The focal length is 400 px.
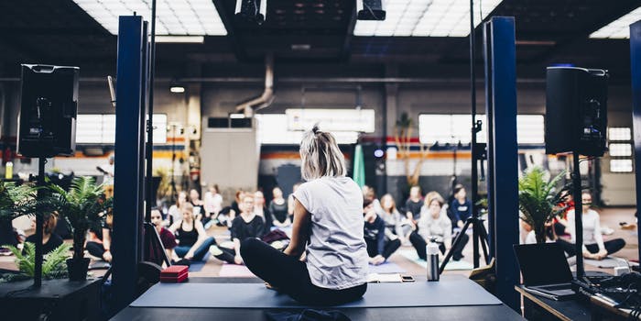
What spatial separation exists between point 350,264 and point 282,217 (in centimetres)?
611

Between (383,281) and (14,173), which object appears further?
(14,173)

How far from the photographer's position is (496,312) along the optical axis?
7.18ft

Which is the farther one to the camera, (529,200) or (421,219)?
(421,219)

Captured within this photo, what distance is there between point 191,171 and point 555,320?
9510 millimetres

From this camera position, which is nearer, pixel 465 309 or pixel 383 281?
pixel 465 309

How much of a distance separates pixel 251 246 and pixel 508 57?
241 cm

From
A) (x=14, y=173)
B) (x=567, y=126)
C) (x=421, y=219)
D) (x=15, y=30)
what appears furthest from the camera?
(x=14, y=173)

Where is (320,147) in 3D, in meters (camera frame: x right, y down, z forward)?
(0.00, -0.08, 2.27)

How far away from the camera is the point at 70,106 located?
9.37 feet

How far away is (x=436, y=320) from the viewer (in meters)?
2.06

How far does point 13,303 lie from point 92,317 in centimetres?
50

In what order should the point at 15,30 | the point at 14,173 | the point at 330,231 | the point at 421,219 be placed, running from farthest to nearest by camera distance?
the point at 14,173, the point at 15,30, the point at 421,219, the point at 330,231

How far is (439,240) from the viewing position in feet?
19.1

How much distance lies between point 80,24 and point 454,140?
9502 mm

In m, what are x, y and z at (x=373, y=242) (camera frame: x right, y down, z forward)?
(0.72, 1.12, 5.39)

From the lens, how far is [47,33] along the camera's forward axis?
28.9ft

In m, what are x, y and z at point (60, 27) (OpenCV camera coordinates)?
(-5.59, -2.85, 8.52)

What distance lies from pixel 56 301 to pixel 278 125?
915cm

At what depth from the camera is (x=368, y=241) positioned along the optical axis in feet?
17.6

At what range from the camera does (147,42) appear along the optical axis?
10.2 feet

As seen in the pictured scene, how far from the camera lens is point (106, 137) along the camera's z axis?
442 inches

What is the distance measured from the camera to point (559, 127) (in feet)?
8.35
